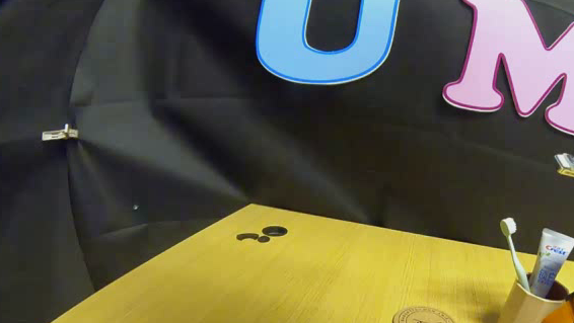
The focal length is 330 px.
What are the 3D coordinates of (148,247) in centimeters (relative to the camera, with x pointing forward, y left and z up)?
(78.5, 38.0, -22.5)

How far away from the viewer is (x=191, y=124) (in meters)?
0.775

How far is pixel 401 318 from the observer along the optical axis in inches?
14.27

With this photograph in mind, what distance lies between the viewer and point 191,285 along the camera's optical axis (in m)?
0.457

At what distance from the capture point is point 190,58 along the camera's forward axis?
0.743m

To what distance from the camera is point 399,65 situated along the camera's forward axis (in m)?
0.592

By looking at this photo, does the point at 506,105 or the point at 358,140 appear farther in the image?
the point at 358,140

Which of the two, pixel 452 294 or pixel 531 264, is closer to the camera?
pixel 452 294

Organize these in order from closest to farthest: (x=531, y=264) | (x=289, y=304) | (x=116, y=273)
(x=289, y=304) → (x=531, y=264) → (x=116, y=273)

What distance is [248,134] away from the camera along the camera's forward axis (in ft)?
2.480

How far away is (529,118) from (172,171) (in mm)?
811

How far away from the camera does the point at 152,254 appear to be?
2.594 feet

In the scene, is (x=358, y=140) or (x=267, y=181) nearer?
(x=358, y=140)

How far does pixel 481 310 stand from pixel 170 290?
475mm

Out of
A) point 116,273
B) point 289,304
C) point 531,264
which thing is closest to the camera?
point 289,304

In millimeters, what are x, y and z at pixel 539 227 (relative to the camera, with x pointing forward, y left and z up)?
(539, -545, -141)

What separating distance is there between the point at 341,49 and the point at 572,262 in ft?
2.489

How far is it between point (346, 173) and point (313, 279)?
303 millimetres

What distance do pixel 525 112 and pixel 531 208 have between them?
240mm

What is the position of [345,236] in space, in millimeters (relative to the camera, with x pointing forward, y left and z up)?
(664, -122, -180)

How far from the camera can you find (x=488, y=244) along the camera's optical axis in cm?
60.8

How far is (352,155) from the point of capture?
2.256 ft

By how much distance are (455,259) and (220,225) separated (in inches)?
20.29
